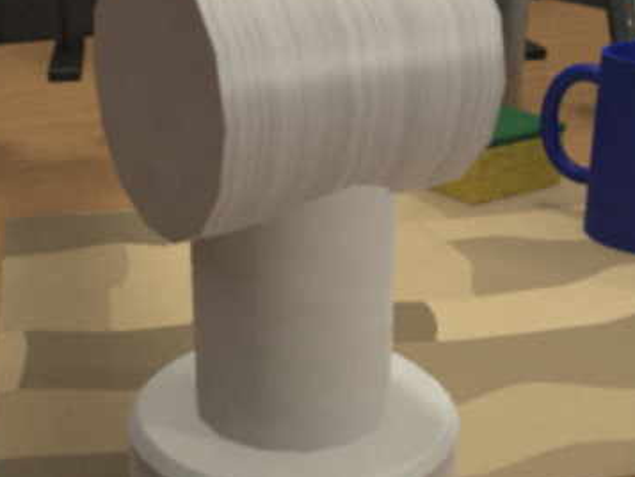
The spot at pixel (88, 216) is at a depth of 60 centimetres.
The spot at pixel (377, 187) is at a depth of 29 centimetres.
The spot at pixel (22, 365) is at a depth of 42 centimetres.
The spot at pixel (273, 4) is at a depth of 25 centimetres.
The spot at pixel (406, 203) is at a depth of 62 centimetres.
The spot at pixel (303, 378) is at a depth of 29 centimetres.
The spot at pixel (303, 378) lies at a distance from the spot at pixel (377, 187) of about 6 centimetres.
